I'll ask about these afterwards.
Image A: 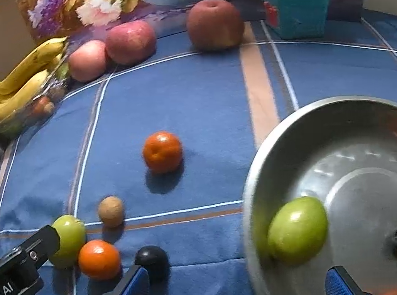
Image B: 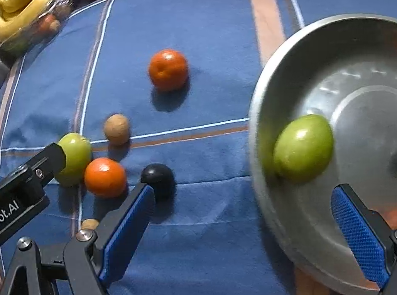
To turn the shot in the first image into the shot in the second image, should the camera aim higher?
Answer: No.
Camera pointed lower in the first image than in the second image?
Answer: No.
